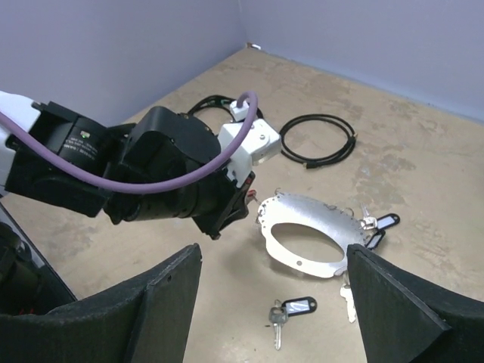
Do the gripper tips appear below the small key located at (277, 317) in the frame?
no
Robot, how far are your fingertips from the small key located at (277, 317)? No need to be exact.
0.32 m
